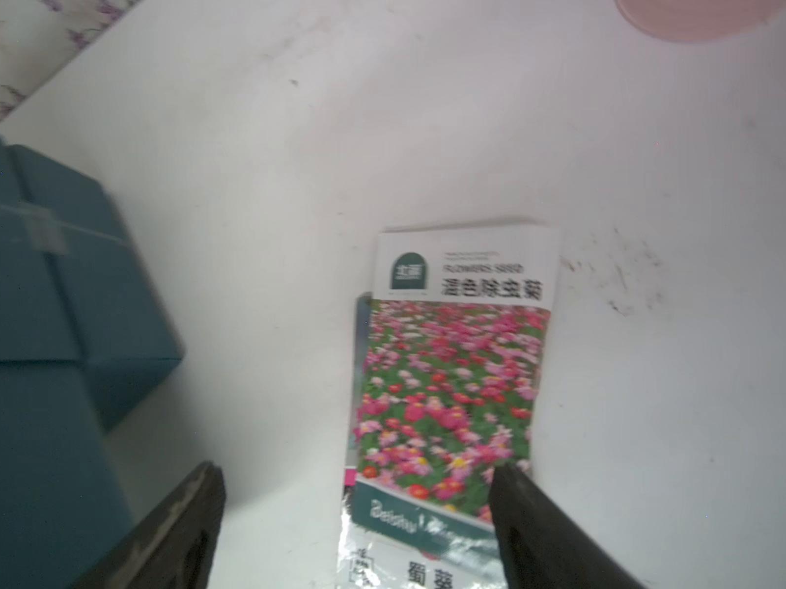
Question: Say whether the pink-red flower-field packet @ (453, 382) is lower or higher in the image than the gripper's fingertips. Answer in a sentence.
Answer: The pink-red flower-field packet @ (453, 382) is higher in the image.

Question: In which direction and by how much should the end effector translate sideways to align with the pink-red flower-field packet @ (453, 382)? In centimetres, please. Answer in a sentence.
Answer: Lining my fingers up with the pink-red flower-field packet @ (453, 382) takes a sideways move of 6.0 centimetres right.

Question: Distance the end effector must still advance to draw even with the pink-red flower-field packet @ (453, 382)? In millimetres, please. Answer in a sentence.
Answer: Moving straight along its axis, the tool tip reaches the level of the pink-red flower-field packet @ (453, 382) after 88 millimetres.

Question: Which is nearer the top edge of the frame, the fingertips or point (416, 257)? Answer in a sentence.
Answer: Point (416, 257) is closer to the top edge than the fingertips.

